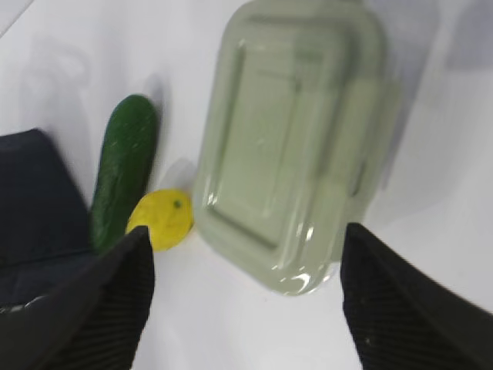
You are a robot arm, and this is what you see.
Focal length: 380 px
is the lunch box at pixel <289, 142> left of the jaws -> Nope.
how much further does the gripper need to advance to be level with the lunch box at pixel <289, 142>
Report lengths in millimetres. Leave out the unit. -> 73
